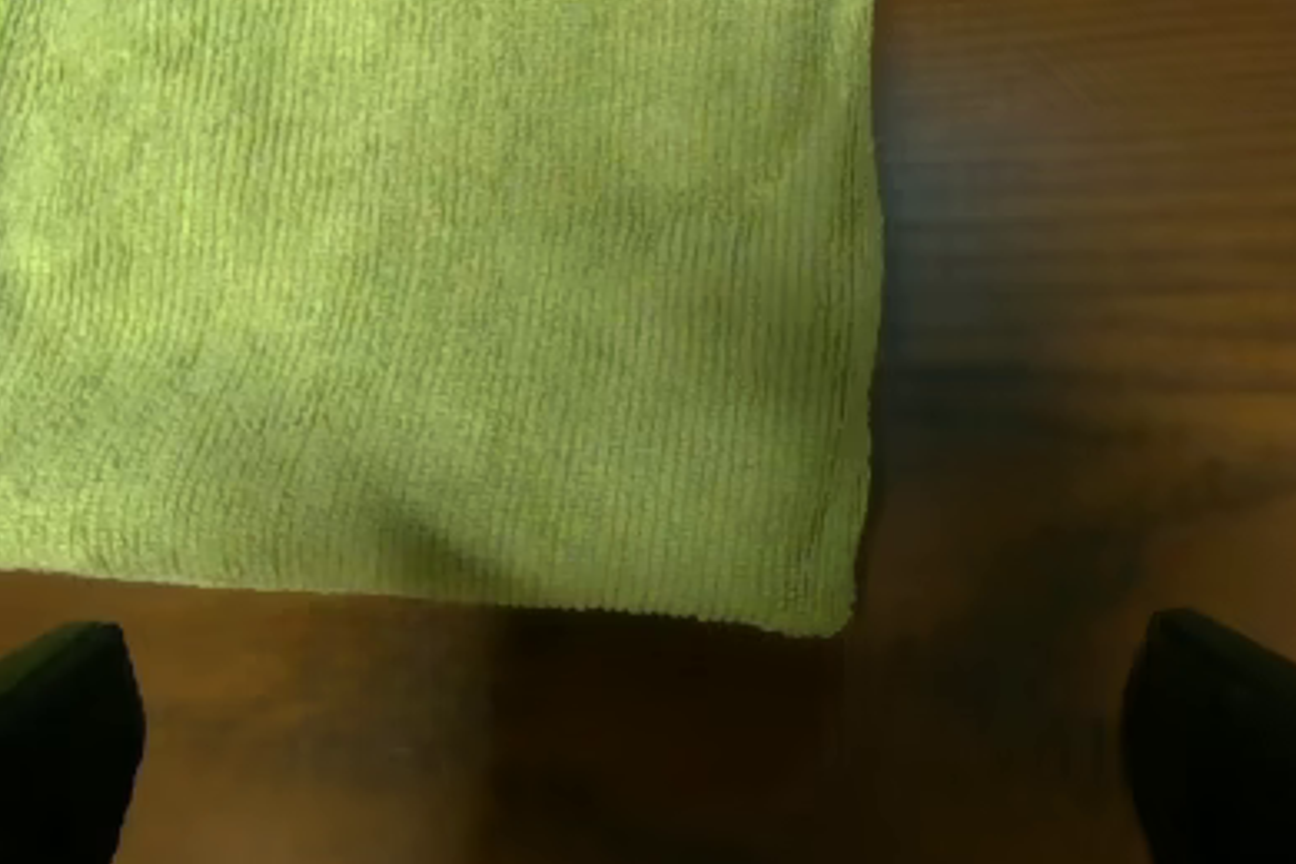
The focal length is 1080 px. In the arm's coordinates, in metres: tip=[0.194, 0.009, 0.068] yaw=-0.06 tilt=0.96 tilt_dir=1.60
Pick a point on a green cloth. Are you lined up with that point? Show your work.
Green cloth: at (383, 280)
Going straight down, the gripper lands at: (667, 755)
Offset right in the picture ~ -0.038 m
Offset up in the picture ~ 0.060 m
Picture right, in the arm's axes = (cos(yaw), sin(yaw)) = (cos(-0.06), sin(-0.06)) = (0.998, -0.060)
Picture up, in the arm's axes = (-sin(yaw), cos(yaw)) = (0.060, 0.998)
Move = offset right * picture right + offset up * picture up = -0.038 * (0.998, -0.060) + 0.060 * (0.060, 0.998) = (-0.034, 0.062) m
Target = tip + move = (0.194, 0.009) + (-0.034, 0.062) = (0.160, 0.071) m
Distance to move = sqrt((-0.034)**2 + 0.062**2) = 0.071 m
Lined up (within 0.02 m)? 0.071 >= 0.02, so no
